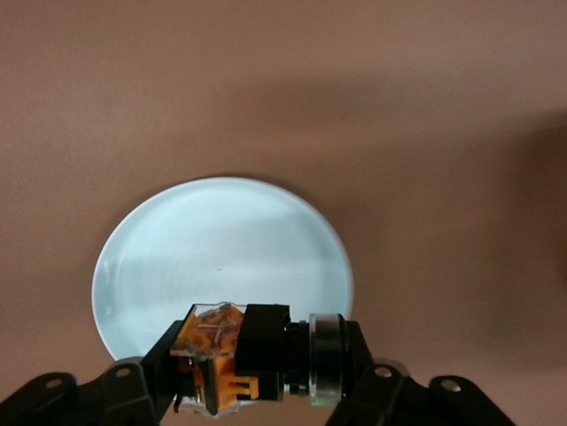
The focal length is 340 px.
(1) the depth at the round pale-blue plate near 221,240?
Solution: Its depth is about 25.4 centimeters.
(2) Distance from the round pale-blue plate near 221,240 to the spot at 310,105?
Solution: Around 11.6 centimeters.
(3) How far away from the viewer does the spot at 353,287 sit?
Solution: The camera is 28.8 centimeters from the spot at 353,287.
